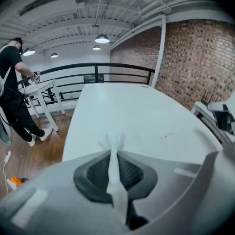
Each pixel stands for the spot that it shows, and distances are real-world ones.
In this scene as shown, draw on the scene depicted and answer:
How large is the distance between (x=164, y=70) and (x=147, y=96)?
168.0 cm

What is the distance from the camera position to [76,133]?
14.5 centimetres

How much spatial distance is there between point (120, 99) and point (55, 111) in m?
1.80

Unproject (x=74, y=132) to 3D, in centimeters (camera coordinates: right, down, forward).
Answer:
(-10.4, 3.7, 14.6)

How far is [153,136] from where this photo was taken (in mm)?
173

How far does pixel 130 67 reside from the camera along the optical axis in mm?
1336

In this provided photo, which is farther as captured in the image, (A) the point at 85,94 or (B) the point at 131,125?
(A) the point at 85,94

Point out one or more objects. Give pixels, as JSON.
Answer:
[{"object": "tissue", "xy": [115, 141]}]

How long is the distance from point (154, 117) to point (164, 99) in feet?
0.84

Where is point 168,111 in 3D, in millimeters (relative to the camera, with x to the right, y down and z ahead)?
(235, -26, 287)

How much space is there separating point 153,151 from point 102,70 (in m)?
6.13

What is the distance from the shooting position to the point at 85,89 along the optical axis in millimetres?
377

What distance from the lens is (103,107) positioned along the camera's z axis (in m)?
0.24

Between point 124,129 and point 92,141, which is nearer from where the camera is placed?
point 92,141

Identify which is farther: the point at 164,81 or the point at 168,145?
the point at 164,81

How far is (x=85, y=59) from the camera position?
3853mm

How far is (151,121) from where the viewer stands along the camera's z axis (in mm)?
217

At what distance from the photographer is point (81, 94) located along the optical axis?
0.32 meters
